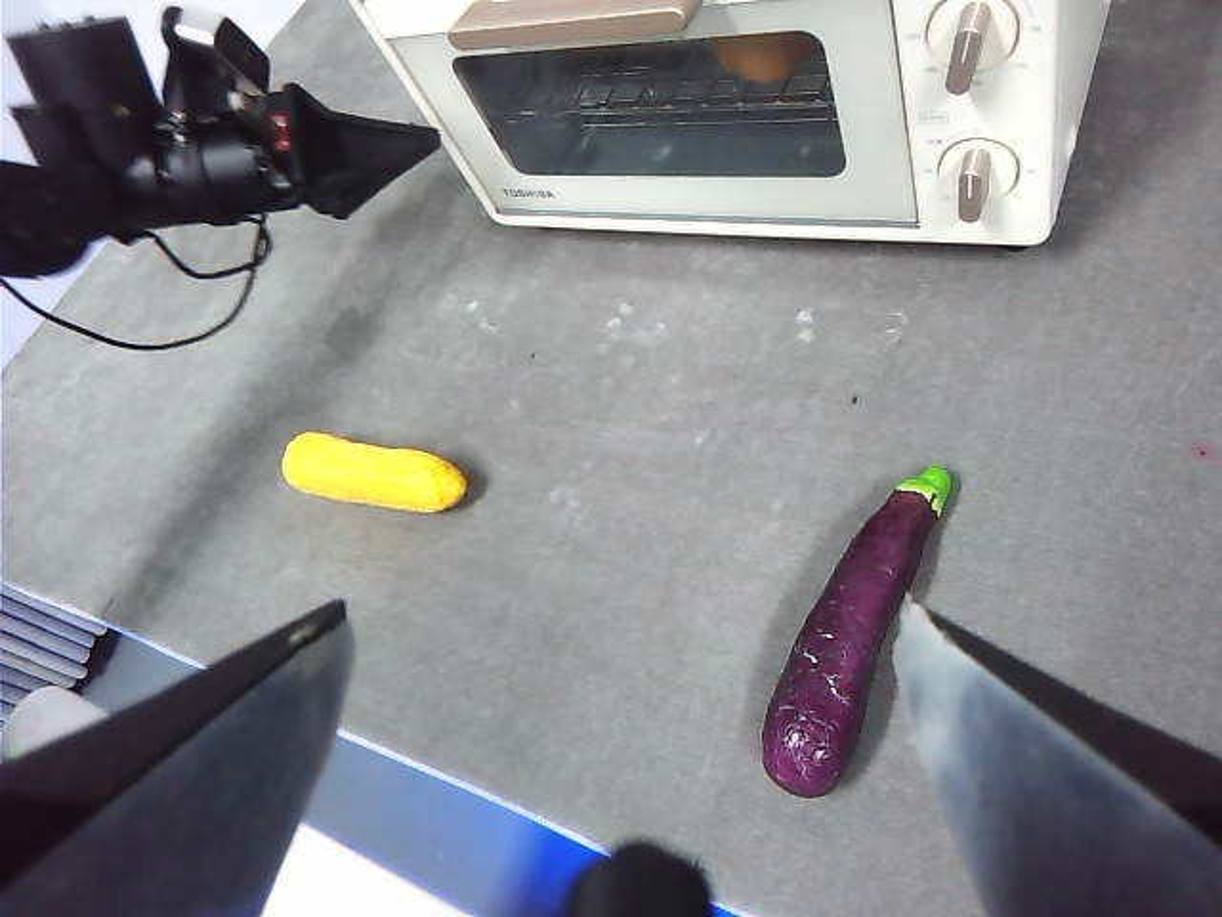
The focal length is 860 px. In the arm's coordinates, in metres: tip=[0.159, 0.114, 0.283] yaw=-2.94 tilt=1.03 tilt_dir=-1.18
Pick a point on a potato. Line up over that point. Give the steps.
Potato: at (764, 58)
Where the gripper would land: (829, 912)
Gap right in the image: about 0.034 m (as if seen from straight overhead; perspective puts the point's pixel left of the landing spot)
Gap up in the image: about 0.343 m
Image right, in the arm's axes = (cos(yaw), sin(yaw)) = (cos(-2.94), sin(-2.94)) = (-0.980, -0.200)
Image up, in the arm's axes = (-sin(yaw), cos(yaw)) = (0.200, -0.980)
Move = gap right * image right + gap up * image up = 0.034 * (-0.980, -0.200) + 0.343 * (0.200, -0.980) = (0.035, -0.343) m
New position = tip + move = (0.159, 0.114) + (0.035, -0.343) = (0.194, -0.229) m
Length of the move = sqrt(0.035^2 + (-0.343)^2) = 0.345 m
Lined up already (within 0.02 m)? 0.345 >= 0.02, so no
